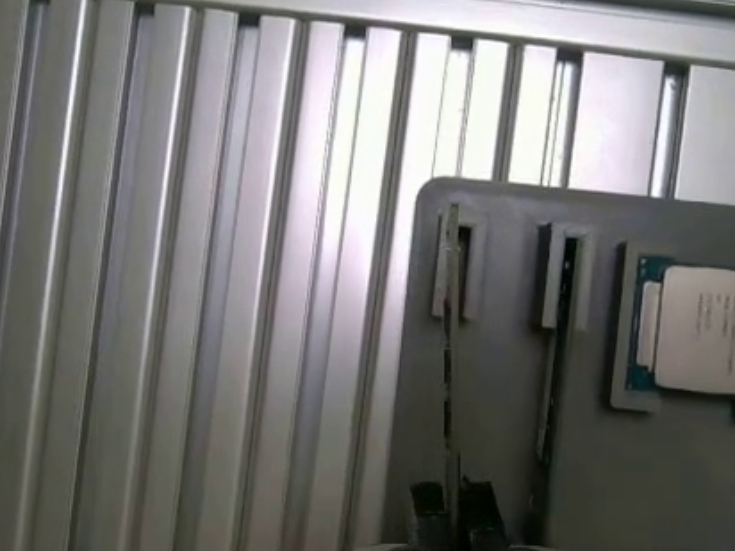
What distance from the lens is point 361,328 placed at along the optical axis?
25.9 centimetres

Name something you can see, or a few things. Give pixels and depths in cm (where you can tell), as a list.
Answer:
- ram [448, 377]
- grey holder tray [680, 519]: 24.4 cm
- processor chip [710, 332]: 23.3 cm

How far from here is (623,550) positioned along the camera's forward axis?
245 millimetres

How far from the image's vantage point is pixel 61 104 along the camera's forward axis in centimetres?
26.9

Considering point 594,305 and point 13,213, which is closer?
point 594,305

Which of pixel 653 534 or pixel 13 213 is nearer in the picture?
pixel 653 534

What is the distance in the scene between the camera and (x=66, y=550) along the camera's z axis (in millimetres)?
262

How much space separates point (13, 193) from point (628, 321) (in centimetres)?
23.1

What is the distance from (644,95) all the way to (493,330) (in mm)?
103

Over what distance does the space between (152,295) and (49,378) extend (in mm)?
51

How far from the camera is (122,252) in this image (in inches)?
10.51

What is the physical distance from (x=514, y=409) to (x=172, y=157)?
157 mm

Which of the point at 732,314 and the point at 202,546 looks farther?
the point at 202,546

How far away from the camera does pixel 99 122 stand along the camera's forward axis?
268 mm

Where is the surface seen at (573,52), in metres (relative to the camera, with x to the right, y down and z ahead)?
(0.077, -0.083, 0.259)

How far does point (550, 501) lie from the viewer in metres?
0.246

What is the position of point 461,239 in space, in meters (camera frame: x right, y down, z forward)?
(0.033, -0.012, 0.244)

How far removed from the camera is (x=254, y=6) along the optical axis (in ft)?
0.869
